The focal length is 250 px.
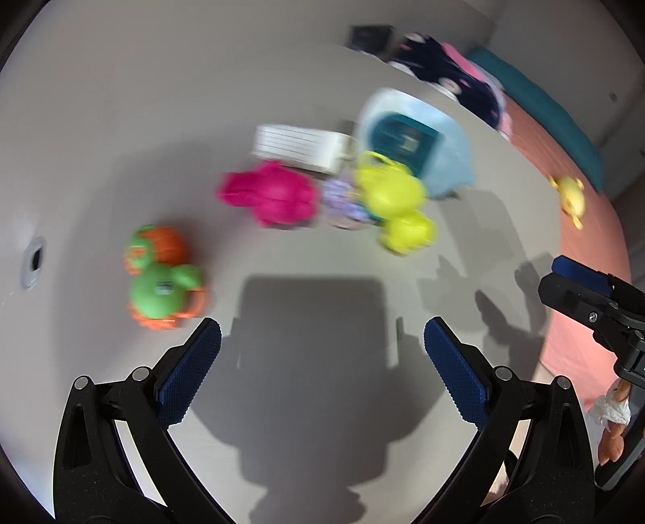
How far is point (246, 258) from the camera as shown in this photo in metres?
0.161

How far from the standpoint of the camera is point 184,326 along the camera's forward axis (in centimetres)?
13.7

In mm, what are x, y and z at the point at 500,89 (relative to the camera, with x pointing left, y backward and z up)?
(-1002, -880, 945)

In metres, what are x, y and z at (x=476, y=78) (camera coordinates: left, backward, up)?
(-0.371, -0.397, 0.433)

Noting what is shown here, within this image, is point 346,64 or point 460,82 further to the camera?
point 460,82

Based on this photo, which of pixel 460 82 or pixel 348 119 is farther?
pixel 460 82

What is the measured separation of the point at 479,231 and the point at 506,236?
42 millimetres

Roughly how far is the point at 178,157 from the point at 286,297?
16.8 centimetres

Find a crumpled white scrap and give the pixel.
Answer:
(613, 407)

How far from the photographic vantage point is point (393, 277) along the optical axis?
6.63 inches

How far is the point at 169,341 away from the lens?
0.429 feet

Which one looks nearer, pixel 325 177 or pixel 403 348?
pixel 403 348

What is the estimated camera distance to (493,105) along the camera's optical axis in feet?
1.260

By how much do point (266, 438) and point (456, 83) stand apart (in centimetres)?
64.5

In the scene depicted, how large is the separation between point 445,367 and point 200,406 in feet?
0.447

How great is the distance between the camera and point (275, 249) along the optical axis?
16.6 centimetres

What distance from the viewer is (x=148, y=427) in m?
0.041

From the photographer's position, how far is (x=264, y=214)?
0.158m
